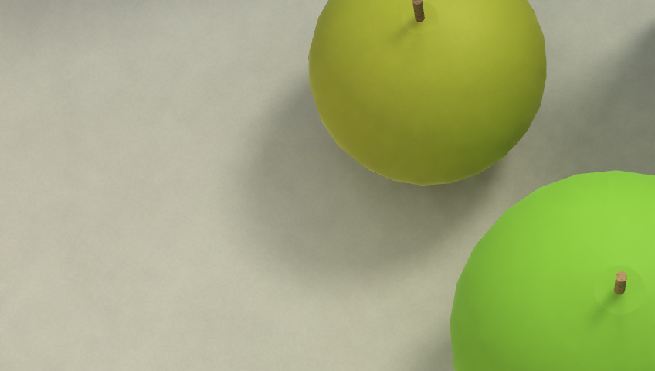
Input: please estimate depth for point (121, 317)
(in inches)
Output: 19.1 inches
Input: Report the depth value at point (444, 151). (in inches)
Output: 17.6 inches
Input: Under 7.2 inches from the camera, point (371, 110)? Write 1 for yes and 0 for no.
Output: 0
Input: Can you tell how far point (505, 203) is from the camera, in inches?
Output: 19.1 inches
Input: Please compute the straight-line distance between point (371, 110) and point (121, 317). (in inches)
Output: 4.0 inches
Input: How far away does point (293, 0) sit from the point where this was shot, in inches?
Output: 20.3 inches
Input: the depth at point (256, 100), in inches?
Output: 19.9 inches
